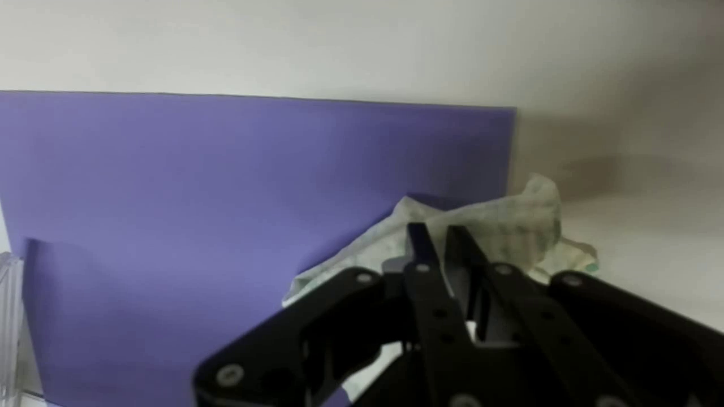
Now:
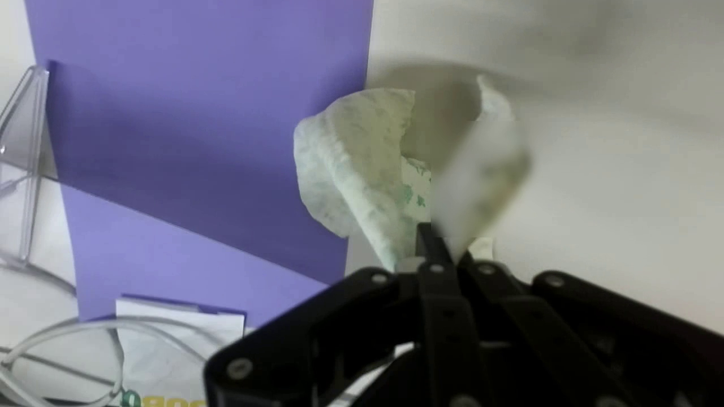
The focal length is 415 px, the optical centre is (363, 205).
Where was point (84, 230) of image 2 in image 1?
out of view
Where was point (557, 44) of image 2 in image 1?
out of view
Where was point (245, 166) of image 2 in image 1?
hidden
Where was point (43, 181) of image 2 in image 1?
[24, 399]
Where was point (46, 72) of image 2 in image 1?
[20, 261]
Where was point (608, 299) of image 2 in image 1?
on the gripper
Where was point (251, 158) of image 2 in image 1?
hidden
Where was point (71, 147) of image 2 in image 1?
[59, 353]
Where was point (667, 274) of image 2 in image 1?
out of view
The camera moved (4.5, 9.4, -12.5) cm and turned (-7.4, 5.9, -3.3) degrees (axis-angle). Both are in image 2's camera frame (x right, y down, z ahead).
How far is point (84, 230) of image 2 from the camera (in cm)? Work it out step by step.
Same point in image 1: out of view, so can't triangulate
Depth ≈ 38.6 cm
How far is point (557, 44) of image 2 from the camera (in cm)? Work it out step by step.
Same point in image 1: out of view, so can't triangulate
Depth ≈ 33.3 cm
